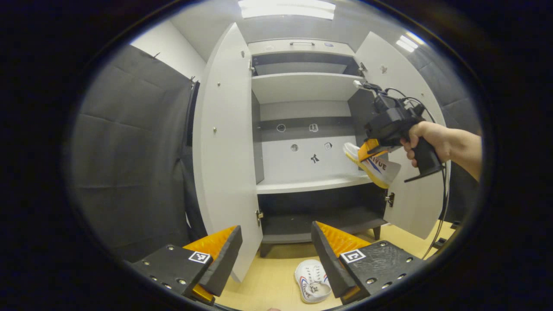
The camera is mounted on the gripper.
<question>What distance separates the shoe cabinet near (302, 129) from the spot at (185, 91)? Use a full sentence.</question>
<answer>Measured point to point, the shoe cabinet near (302, 129) and the spot at (185, 91) are 101.7 cm apart.</answer>
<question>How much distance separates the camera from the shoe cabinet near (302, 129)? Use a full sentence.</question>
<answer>In this image, the depth of the shoe cabinet near (302, 129) is roughly 66.4 cm.</answer>
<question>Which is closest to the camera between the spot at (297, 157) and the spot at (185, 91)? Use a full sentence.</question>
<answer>In the depth comparison of the spot at (297, 157) and the spot at (185, 91), the closer one is the spot at (297, 157).</answer>
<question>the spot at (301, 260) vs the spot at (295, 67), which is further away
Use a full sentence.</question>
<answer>Of the spot at (301, 260) and the spot at (295, 67), the one sitting further away is the spot at (295, 67).</answer>
